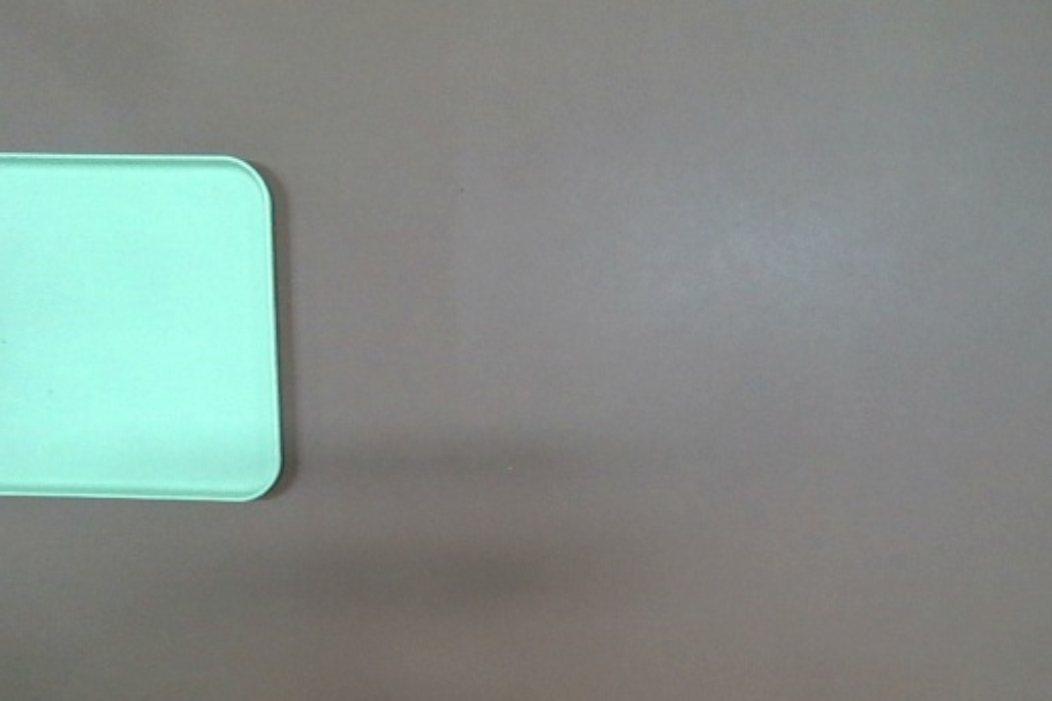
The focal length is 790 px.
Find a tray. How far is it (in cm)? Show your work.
Position in the image: (104, 338)
Endpoints: (105, 157), (105, 496)
Size in pixels = 496 - 157 = 339 px
True size ≈ 26.7 cm
Distance = focal length × true size / size in pixels = 790 × 26.7 / 339 = 62.2 cm
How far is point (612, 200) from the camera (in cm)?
58.9
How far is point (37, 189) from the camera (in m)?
0.60
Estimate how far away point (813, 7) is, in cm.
56.0
